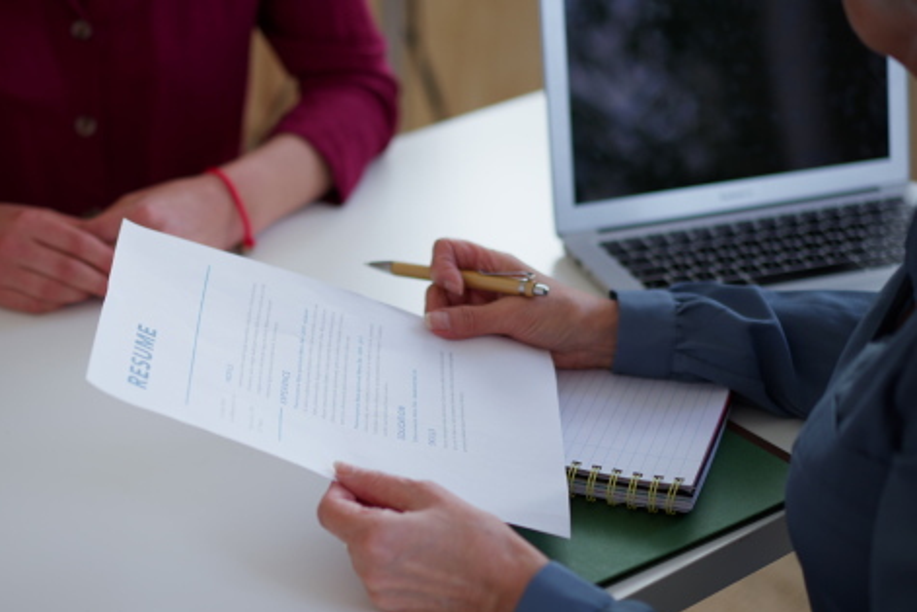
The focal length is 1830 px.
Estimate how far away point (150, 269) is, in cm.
113.2
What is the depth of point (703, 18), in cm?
144.8
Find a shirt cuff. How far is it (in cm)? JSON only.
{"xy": [645, 334], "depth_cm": 125.6}
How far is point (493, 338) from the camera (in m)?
1.256
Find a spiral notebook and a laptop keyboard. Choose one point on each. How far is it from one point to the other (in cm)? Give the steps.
Spiral notebook: at (639, 437), depth ≈ 118.8 cm
Laptop keyboard: at (770, 248), depth ≈ 142.3 cm
Offset in the image plane ≈ 19.3 cm
Depth offset = 142.3 − 118.8 = 23.5 cm
Total distance = √(offset in the image plane² + depth offset²) = √(19.3² + 23.5²) = 30.4 cm
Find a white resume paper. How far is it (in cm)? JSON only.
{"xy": [330, 379], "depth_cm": 114.7}
